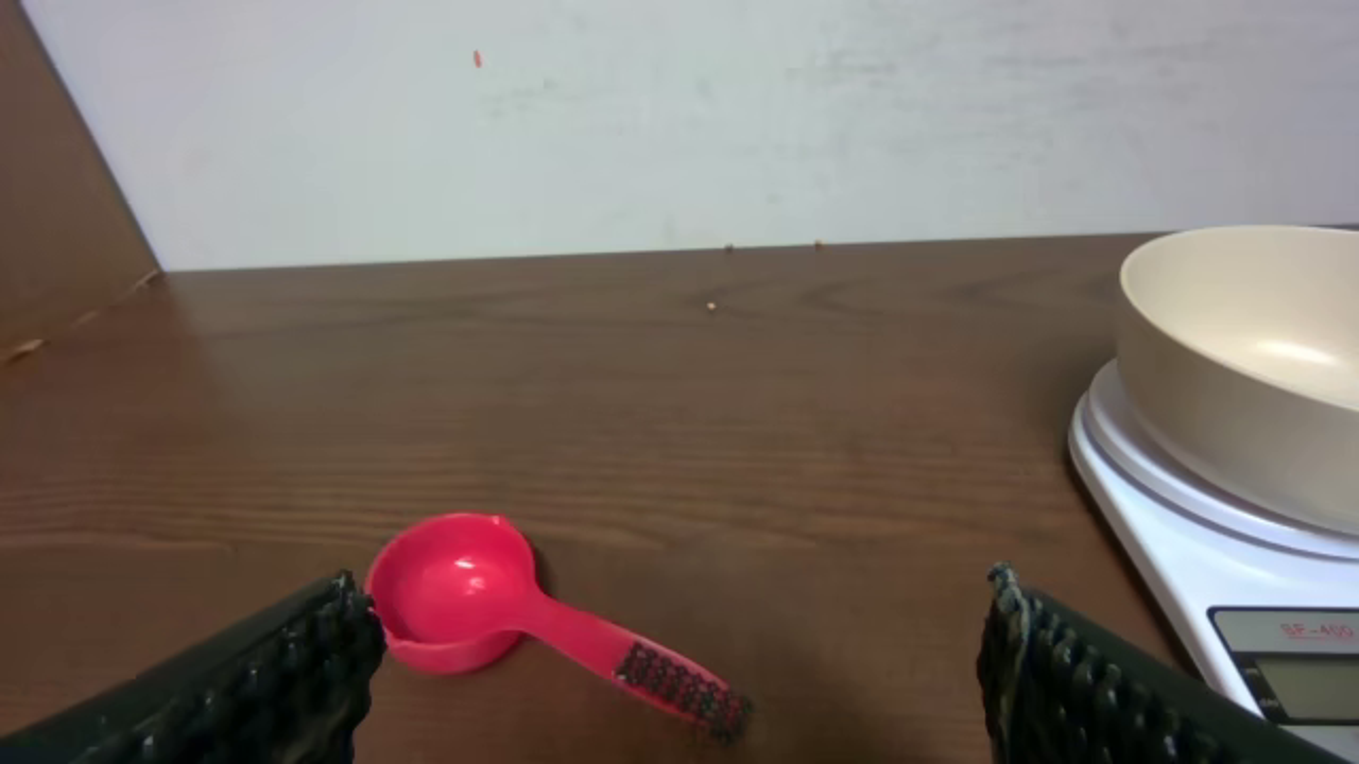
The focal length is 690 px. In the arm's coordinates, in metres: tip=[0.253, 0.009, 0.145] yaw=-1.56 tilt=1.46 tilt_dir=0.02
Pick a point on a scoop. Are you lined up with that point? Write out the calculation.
Scoop: at (459, 597)
Going straight down, the gripper lands: below the image
Gap right in the image ≈ -0.106 m
Gap up in the image ≈ 0.134 m
Image right, in the arm's axes = (cos(yaw), sin(yaw)) = (cos(-1.56), sin(-1.56)) = (0.011, -1.000)
Image up, in the arm's axes = (-sin(yaw), cos(yaw)) = (1.000, 0.011)
Move = gap right × image right + gap up × image up = -0.106 × (0.011, -1.000) + 0.134 × (1.000, 0.011) = (0.133, 0.107) m
New position = tip + move = (0.253, 0.009) + (0.133, 0.107) = (0.386, 0.116) m
Length of the move = √(0.133² + 0.107²) = 0.171 m
Lined up (within 0.02 m)? 0.171 ≥ 0.02, so no
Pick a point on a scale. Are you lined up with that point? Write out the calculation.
Scale: at (1247, 571)
Going straight down, the gripper lands: below the image
Gap right in the image ≈ 0.204 m
Gap up in the image ≈ 0.118 m
Image right, in the arm's axes = (cos(yaw), sin(yaw)) = (cos(-1.56), sin(-1.56)) = (0.011, -1.000)
Image up, in the arm's axes = (-sin(yaw), cos(yaw)) = (1.000, 0.011)
Move = gap right × image right + gap up × image up = 0.204 × (0.011, -1.000) + 0.118 × (1.000, 0.011) = (0.120, -0.203) m
New position = tip + move = (0.253, 0.009) + (0.120, -0.203) = (0.373, -0.194) m
Length of the move = √(0.120² + (-0.203)²) = 0.236 m
Lined up (within 0.02 m)? 0.236 ≥ 0.02, so no
